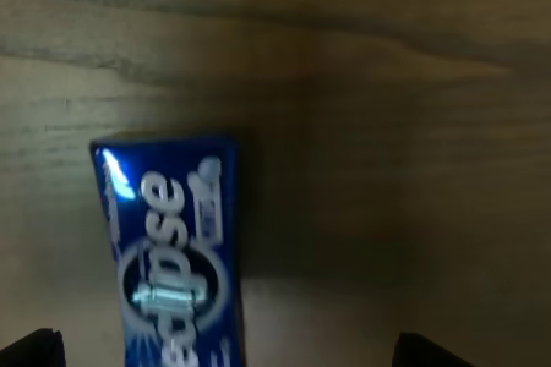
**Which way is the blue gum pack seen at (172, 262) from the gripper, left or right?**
I'm going with left.

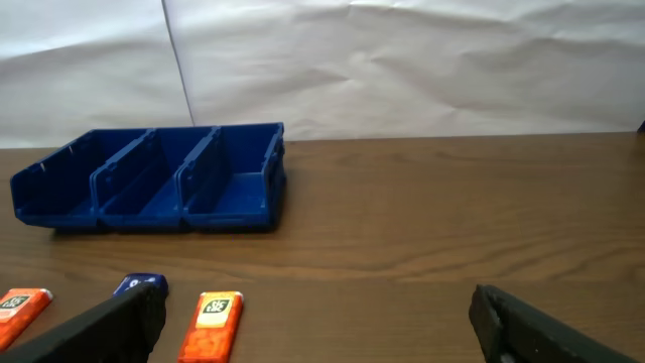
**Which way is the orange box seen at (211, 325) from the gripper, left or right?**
I'm going with left.

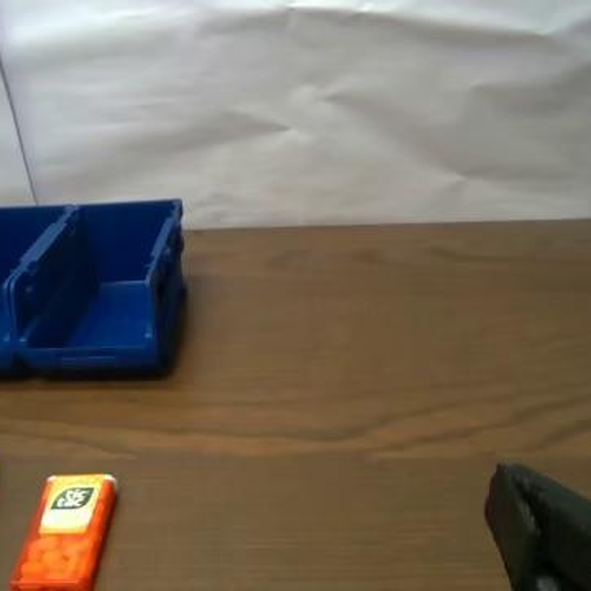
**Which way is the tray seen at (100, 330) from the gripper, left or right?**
I'm going with left.

